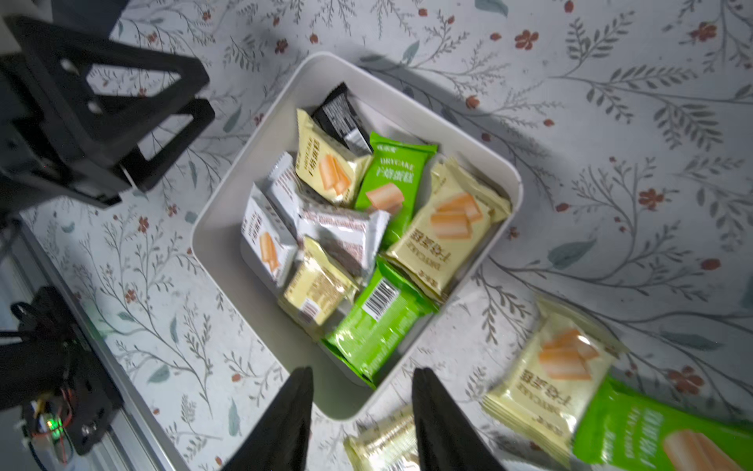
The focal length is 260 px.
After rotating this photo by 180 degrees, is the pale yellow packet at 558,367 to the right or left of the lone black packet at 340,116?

left

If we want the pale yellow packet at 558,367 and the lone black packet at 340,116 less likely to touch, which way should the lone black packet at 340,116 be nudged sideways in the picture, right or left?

left

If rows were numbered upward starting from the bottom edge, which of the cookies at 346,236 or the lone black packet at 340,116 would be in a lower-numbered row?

the cookies

